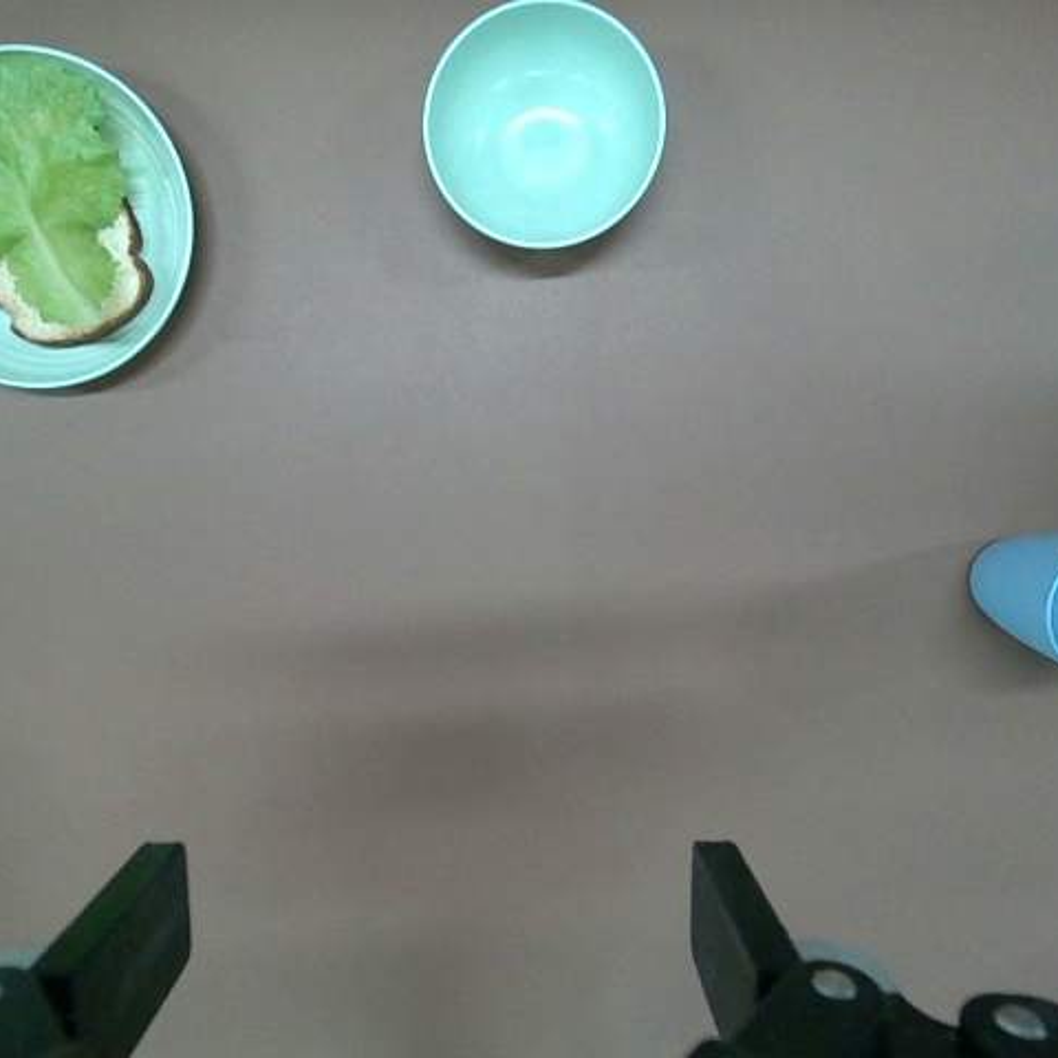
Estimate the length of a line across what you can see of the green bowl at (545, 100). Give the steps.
Real span ~ 13.6 cm
Edge pixels: (424, 124), (664, 124)
Span in pixels = 664 - 424 = 240 px
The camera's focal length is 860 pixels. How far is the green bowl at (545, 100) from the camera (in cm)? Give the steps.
Distance from the camera = focal length * real span / span in pixels = 860 * 13.6 / 240 = 48.7 cm
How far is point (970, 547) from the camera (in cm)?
55.0
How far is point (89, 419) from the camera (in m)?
0.547
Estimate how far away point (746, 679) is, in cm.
56.3
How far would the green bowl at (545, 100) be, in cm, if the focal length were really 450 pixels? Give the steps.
Distance from the camera = focal length * real span / span in pixels = 450 * 13.6 / 240 = 25.5 cm
